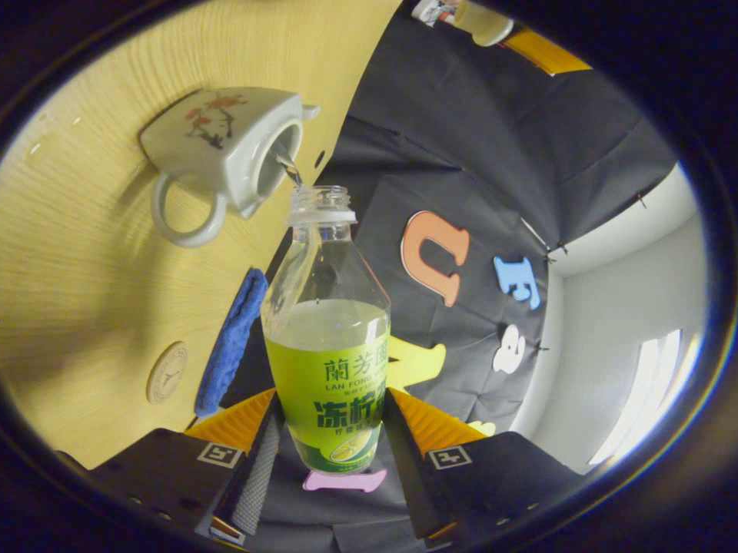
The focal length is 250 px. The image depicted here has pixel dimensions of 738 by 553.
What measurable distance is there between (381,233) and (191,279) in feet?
2.256

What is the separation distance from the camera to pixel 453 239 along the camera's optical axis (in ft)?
3.114

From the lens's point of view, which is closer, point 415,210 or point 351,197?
point 351,197

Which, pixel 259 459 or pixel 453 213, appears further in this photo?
pixel 453 213

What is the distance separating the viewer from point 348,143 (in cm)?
81.2

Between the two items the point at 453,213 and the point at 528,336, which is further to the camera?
the point at 528,336

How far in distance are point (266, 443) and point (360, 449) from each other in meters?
0.060

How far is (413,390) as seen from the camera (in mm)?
759

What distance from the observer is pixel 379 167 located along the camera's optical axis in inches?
33.42

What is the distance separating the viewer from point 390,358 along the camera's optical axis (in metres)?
0.740

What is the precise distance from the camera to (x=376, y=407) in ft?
0.361

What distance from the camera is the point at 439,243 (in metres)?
0.911

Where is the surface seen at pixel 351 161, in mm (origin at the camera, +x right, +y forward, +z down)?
(-51, 806, -473)

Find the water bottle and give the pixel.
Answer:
[327,329]

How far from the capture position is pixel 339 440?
3.91 inches

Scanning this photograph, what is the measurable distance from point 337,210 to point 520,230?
144.0 cm

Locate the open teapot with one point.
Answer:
(224, 157)

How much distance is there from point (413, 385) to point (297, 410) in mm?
771

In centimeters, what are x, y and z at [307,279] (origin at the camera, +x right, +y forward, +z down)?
(-2.4, 9.7, 0.2)
